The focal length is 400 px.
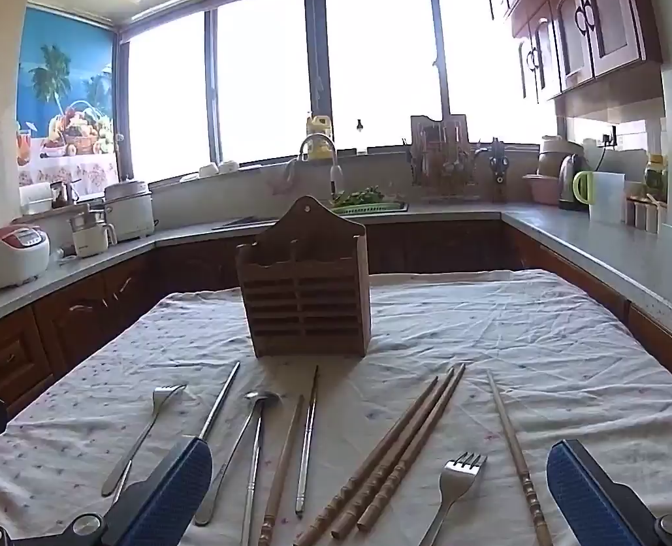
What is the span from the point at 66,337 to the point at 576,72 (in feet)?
6.24

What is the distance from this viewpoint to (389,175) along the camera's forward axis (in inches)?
75.49

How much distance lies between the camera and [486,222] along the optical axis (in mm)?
1377

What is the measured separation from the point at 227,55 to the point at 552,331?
2.40m

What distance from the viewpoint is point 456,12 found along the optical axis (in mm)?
1847

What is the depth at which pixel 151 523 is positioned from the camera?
0.217ft

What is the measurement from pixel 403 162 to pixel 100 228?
1426 millimetres

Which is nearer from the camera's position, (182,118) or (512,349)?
(512,349)

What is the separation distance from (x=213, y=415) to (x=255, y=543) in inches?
6.74

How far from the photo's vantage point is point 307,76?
2.10 metres

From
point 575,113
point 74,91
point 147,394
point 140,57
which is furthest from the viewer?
point 140,57

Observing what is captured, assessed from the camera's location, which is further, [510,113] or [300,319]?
[510,113]

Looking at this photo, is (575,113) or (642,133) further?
(575,113)

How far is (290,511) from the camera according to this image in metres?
0.24

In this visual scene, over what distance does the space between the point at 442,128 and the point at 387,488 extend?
1.71 metres

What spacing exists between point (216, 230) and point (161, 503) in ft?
5.38

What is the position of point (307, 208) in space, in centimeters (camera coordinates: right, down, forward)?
(-3.7, -8.2, 50.4)

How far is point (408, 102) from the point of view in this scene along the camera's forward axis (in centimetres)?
201.9

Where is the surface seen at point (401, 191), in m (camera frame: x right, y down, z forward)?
(0.308, -0.399, 1.904)

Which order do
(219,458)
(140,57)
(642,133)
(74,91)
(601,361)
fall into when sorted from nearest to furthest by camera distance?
1. (219,458)
2. (601,361)
3. (642,133)
4. (74,91)
5. (140,57)

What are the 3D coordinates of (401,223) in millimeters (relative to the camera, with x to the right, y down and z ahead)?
(236, -181, 1445)

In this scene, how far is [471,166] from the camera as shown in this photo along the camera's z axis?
5.538 feet

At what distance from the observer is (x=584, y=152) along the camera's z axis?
1.61 m
